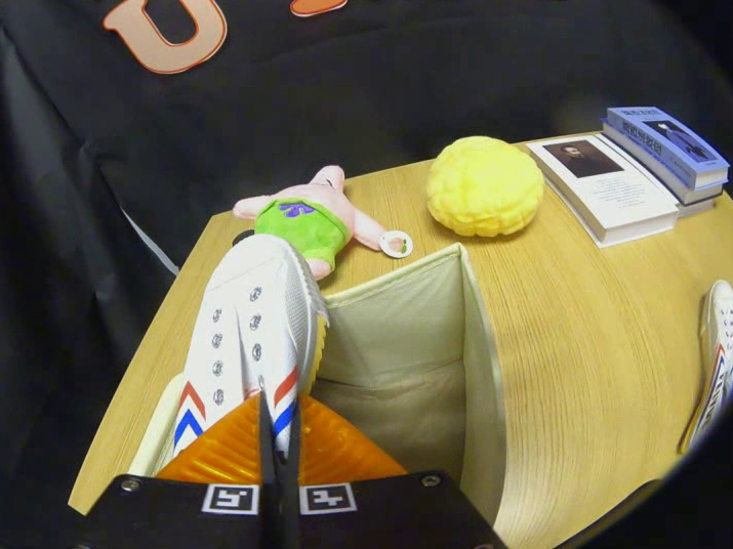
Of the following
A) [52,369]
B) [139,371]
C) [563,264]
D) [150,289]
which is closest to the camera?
[563,264]

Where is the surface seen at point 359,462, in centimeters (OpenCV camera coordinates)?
(0.2, 6.8, 9.2)

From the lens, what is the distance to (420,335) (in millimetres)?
257

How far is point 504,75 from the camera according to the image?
54.4 centimetres

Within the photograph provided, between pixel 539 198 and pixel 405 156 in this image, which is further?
pixel 405 156

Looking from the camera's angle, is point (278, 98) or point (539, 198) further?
point (278, 98)

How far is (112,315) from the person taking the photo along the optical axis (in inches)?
29.81

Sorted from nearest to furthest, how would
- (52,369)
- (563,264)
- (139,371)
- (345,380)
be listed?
1. (345,380)
2. (563,264)
3. (139,371)
4. (52,369)

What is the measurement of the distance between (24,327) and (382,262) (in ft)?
2.55

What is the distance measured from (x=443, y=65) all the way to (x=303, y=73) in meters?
0.29

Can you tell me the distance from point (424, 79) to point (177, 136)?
59.0 cm

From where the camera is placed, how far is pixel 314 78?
56.7 cm

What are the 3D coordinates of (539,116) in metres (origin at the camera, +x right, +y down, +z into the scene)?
(0.420, -0.384, 0.606)

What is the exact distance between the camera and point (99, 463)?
11.25 inches

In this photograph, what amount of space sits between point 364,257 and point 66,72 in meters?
0.92

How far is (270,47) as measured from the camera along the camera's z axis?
50.6 centimetres

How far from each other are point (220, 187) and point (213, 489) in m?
0.85

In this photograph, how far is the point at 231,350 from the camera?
0.15 m

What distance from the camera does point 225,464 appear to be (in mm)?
82

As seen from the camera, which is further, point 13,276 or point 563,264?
point 13,276

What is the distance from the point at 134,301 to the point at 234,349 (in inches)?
35.73

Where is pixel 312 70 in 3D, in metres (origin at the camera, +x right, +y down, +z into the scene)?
(-0.081, -0.469, 0.552)

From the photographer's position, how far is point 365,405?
299 millimetres
